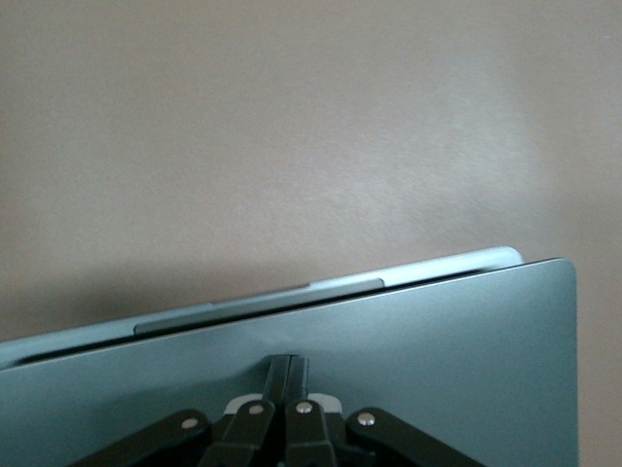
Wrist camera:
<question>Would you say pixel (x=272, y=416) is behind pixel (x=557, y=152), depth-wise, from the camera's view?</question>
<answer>No.</answer>
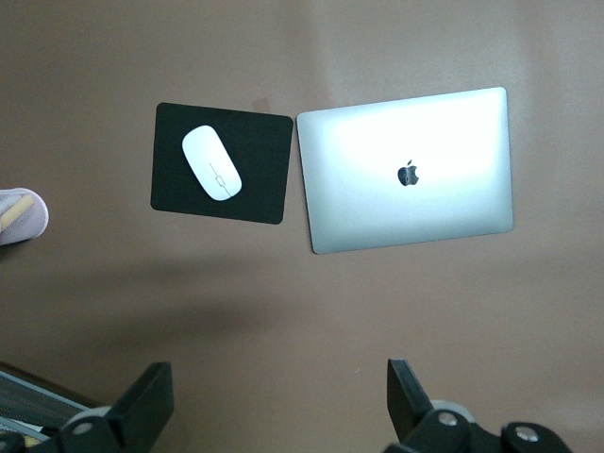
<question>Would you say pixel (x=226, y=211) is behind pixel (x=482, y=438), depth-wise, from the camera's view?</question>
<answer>Yes.</answer>
